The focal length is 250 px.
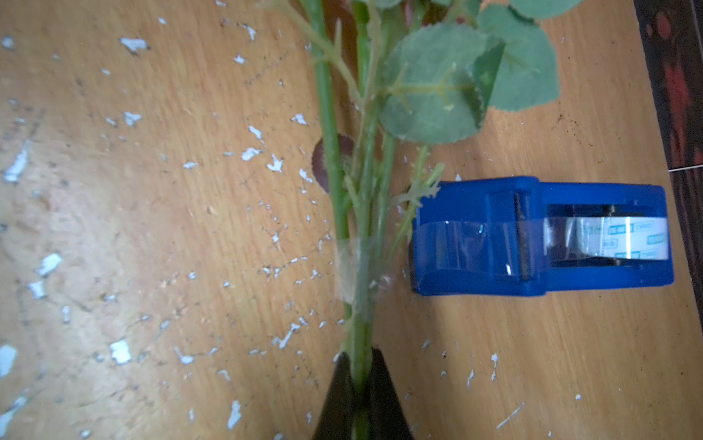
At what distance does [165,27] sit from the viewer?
0.360 ft

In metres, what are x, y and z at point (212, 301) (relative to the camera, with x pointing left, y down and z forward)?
(0.060, 0.033, 0.110)

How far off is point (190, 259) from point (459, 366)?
6.50 inches

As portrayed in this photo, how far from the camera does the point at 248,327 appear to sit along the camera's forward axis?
0.115 metres

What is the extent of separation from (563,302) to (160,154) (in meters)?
0.297

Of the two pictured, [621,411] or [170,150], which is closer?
[170,150]

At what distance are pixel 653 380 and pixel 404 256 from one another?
13.89 inches

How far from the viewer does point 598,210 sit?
133mm

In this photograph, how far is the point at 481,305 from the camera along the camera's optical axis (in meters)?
0.174

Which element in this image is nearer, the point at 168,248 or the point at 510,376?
the point at 168,248

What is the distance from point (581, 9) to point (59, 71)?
0.432 meters

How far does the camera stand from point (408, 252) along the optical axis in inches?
6.01

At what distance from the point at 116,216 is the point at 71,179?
18 millimetres

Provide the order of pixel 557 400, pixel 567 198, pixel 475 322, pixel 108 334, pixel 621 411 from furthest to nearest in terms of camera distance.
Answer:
pixel 621 411, pixel 557 400, pixel 475 322, pixel 567 198, pixel 108 334

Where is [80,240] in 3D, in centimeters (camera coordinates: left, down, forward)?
(10.0, 0.7, 9.4)

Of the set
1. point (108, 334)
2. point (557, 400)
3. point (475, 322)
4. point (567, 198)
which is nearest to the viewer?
point (108, 334)

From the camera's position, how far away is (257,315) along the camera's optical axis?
0.116m

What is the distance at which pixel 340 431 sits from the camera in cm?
6.2

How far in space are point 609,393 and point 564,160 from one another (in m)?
0.208

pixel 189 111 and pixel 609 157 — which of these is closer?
pixel 189 111

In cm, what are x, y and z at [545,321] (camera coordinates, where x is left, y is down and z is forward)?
(-15.7, 7.6, 20.3)

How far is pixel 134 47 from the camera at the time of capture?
0.344 feet

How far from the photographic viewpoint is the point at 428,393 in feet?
0.495
